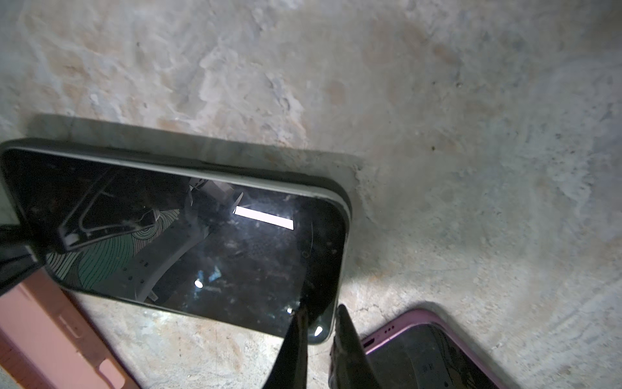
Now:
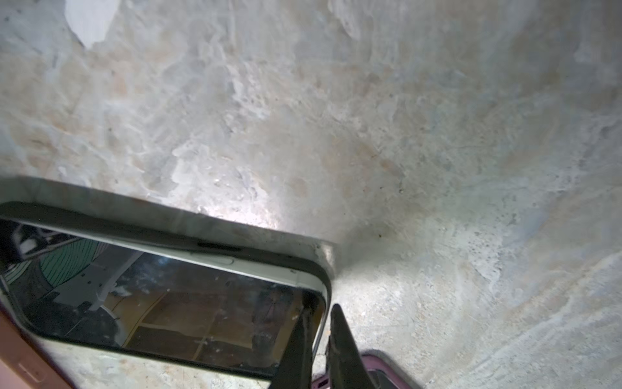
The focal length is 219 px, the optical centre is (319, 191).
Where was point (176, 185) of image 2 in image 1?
[204, 103]
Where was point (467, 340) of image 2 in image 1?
[546, 287]
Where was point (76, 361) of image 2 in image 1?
[112, 320]
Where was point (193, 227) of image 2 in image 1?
[222, 154]
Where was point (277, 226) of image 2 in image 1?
[313, 145]
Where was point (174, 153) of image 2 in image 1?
[201, 64]
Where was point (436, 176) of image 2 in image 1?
[504, 60]
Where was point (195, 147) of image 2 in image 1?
[223, 54]
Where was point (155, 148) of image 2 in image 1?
[182, 61]
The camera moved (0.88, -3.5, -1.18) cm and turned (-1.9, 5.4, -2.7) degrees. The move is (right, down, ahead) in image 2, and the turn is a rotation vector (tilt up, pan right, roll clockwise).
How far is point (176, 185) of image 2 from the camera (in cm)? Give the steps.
In image 1: (204, 103)
Lens distortion: small
With the camera's turn undone = (204, 103) rotated by (1.9, -5.4, 2.7) degrees = (179, 83)
Disparity in y = 83 - 185 = -102 px
Pixels from centre = 83 - 191 = -108 px
Depth = (focal length * move down - pixels from centre * move ahead) / disparity = (219 * (-3.5) - (-108) * (-1.18)) / (-102) = (-766.5 - 127.44) / (-102) = -893.94 / (-102) = 8.8 cm
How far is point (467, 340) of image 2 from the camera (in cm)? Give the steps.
In image 1: (546, 287)
Lens distortion: small, but non-square pixels can throw off triangulation
Estimated depth ≈ 11.9 cm
